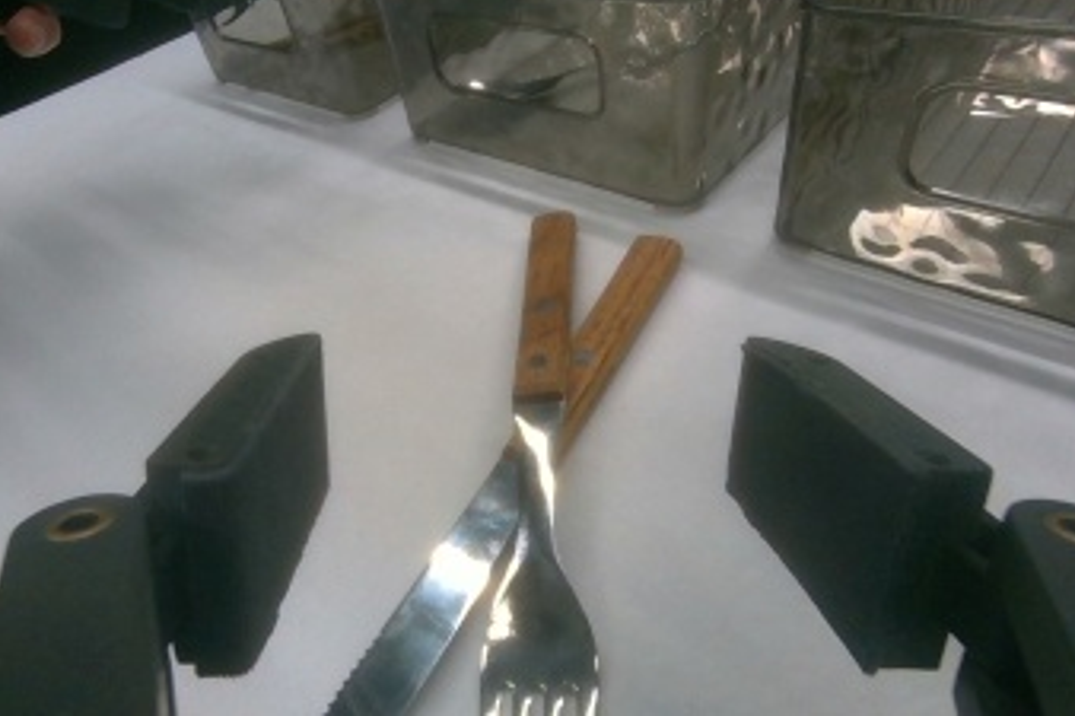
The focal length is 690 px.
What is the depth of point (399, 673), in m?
0.143
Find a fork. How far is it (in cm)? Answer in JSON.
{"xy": [539, 650], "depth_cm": 14.5}
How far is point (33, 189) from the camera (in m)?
0.367
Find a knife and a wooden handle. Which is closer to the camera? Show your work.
Knife: pixel (399, 660), depth ≈ 14.5 cm
Wooden handle: pixel (647, 268), depth ≈ 21.7 cm
Depths: 14.5 < 21.7
Closer to the camera: knife
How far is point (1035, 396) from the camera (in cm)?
17.2
